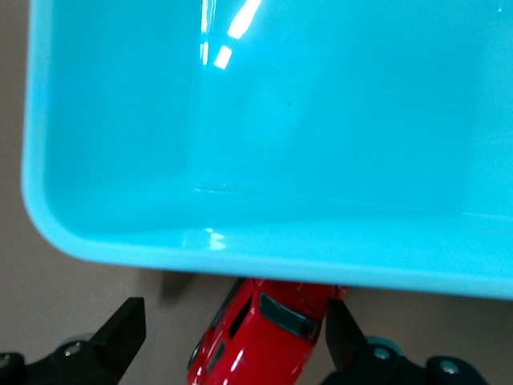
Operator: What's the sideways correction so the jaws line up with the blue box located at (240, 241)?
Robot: I'd say 0.5 cm right.
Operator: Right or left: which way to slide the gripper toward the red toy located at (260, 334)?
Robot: Easy: right.
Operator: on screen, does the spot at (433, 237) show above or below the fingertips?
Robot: In the image, the spot at (433, 237) is above the fingertips.
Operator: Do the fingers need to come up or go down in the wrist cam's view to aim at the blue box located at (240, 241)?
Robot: Needs to go up.
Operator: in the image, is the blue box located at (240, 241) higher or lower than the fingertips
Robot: The blue box located at (240, 241) is higher in the image.
